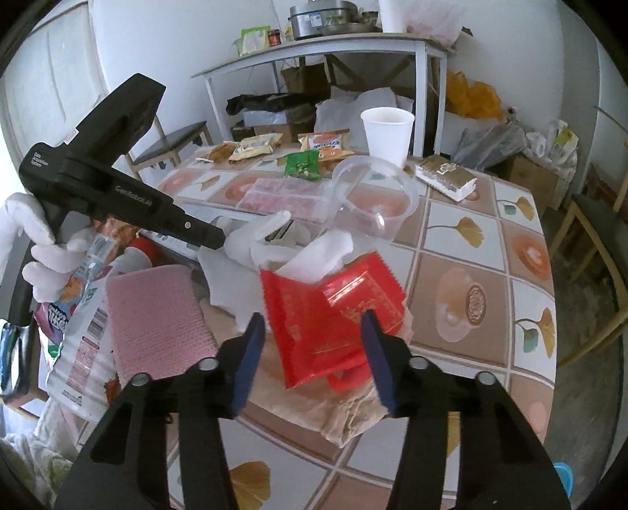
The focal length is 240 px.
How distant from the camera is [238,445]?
11.8 centimetres

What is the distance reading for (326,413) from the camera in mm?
116

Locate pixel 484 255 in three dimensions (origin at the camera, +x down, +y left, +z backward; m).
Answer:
(-0.005, -0.174, -0.199)

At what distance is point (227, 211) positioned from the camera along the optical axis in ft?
0.820

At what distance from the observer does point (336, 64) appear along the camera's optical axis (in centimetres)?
133.6

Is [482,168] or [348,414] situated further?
[482,168]

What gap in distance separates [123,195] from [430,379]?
0.556ft

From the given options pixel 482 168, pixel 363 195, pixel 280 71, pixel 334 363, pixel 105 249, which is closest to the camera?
pixel 334 363

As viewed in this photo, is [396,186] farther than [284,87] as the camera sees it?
No

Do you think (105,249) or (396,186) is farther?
(396,186)

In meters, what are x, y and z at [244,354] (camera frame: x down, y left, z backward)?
(0.035, 0.025, -0.082)

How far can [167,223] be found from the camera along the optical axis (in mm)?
140

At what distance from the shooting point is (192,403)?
0.054 metres

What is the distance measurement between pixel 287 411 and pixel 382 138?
0.312m

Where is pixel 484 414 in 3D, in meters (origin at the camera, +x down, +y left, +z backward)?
(0.045, -0.050, -0.045)

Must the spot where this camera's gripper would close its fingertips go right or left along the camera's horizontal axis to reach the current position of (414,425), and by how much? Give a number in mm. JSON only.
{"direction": "right", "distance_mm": 26}

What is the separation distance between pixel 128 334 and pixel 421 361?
0.176 meters

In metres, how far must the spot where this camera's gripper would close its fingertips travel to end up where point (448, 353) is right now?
0.102

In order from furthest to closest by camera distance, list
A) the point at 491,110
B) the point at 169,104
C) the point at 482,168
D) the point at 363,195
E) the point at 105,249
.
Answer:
the point at 169,104 → the point at 491,110 → the point at 482,168 → the point at 363,195 → the point at 105,249

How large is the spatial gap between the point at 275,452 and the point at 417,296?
156mm

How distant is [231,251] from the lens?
0.191 meters

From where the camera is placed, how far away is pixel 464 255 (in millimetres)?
202

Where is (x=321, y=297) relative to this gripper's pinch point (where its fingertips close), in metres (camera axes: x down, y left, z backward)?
(-0.015, -0.004, -0.004)

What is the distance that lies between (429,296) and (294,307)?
11.9cm

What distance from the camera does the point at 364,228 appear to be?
244 mm

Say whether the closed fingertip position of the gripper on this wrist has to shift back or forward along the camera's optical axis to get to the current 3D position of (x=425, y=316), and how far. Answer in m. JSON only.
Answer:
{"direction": "forward", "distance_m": 0.039}

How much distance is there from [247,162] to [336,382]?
40.5cm
